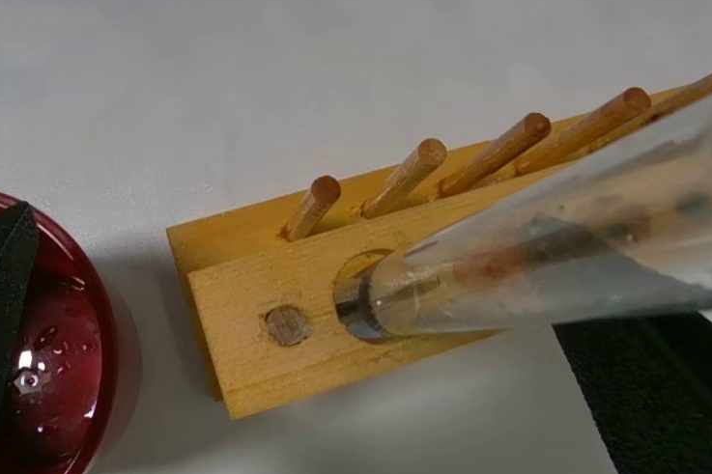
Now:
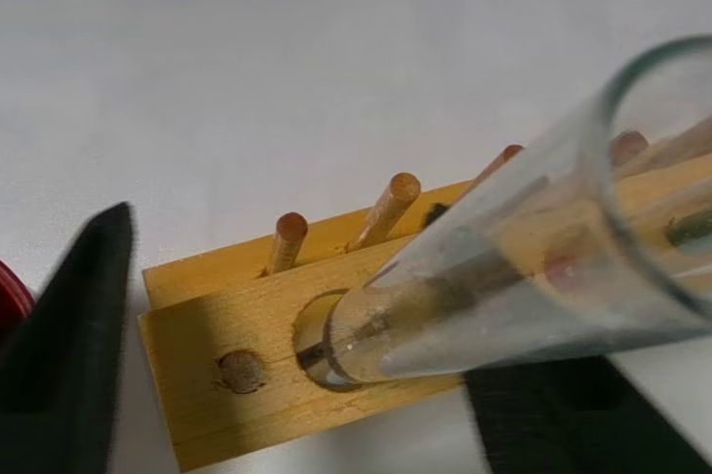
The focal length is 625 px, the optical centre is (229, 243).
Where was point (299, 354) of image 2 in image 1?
[339, 310]
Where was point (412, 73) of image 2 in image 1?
[422, 39]
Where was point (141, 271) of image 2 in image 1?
[164, 229]
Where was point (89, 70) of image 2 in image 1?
[104, 31]
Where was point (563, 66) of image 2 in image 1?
[566, 34]
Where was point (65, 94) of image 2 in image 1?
[81, 54]
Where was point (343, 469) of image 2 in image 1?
[355, 416]
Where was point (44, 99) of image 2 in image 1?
[60, 60]
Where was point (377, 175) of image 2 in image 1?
[387, 138]
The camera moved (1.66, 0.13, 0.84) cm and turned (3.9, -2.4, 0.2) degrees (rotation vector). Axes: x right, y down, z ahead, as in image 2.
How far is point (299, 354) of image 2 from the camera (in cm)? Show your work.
In image 1: (339, 310)
Lens distortion: small
Corrected for the turn = (339, 310) rotated by (-3.9, 2.4, -0.2) degrees = (368, 354)
Shift in x = 368 - 299 = 69 px
Pixels from centre = 368 - 229 = 139 px
Depth = (focal length * move right - pixels from centre * move ahead) / shift = (625 * 1.66 - 139 * 0.84) / 69 = (1037.5 - 116.76) / 69 = 920.74 / 69 = 13.3 cm
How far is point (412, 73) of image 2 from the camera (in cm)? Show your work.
In image 1: (422, 39)
Lens distortion: small
Corrected for the turn = (422, 39) rotated by (-3.9, 2.4, -0.2) degrees = (446, 82)
Shift in x = 446 - 412 = 34 px
Pixels from centre = 446 - 229 = 217 px
Depth = (focal length * move right - pixels from centre * move ahead) / shift = (625 * 1.66 - 217 * 0.84) / 34 = (1037.5 - 182.28) / 34 = 855.22 / 34 = 25.2 cm
